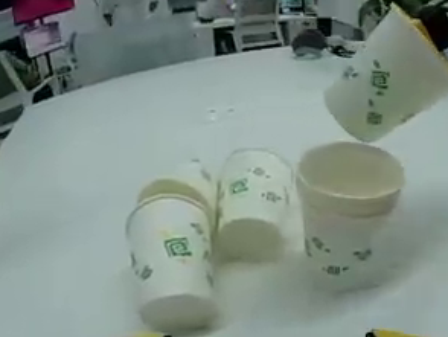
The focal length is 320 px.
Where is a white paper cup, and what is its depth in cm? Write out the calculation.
Pixel: (351, 183)
Opposite edges: (304, 217), (387, 217)
Apparent size = 387 - 304 = 83 px
Real size: about 5.5 cm
Distance from the camera = focal length * real size / apparent size = 320 * 5.5 / 83 = 21.2 cm
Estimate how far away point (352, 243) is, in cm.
20.8
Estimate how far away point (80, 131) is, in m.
0.582
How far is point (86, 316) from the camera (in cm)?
22.7
